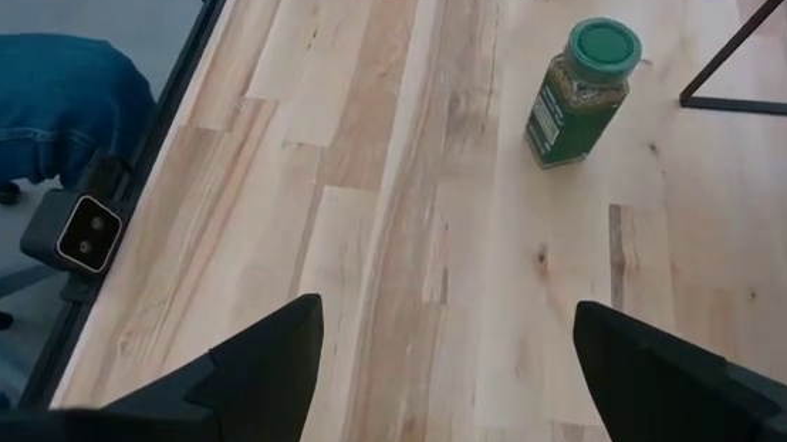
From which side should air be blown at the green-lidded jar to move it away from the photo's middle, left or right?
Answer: left
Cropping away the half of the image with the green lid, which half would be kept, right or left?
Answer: left
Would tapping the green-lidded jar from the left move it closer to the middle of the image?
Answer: no
